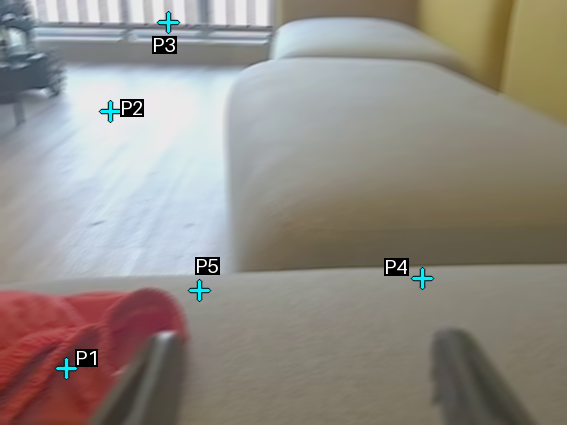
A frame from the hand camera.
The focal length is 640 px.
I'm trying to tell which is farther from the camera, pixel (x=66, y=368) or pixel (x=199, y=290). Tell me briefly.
For pixel (x=66, y=368) versus pixel (x=199, y=290), the deeper object is pixel (x=199, y=290).
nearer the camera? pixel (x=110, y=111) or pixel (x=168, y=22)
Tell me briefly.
Of pixel (x=110, y=111) and pixel (x=168, y=22), the one in front from the camera's view is pixel (x=110, y=111).
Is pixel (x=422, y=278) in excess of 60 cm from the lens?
no
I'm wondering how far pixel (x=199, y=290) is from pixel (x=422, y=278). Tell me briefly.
In the real scene, pixel (x=422, y=278) and pixel (x=199, y=290) are separated by 16.6 cm, point to point.
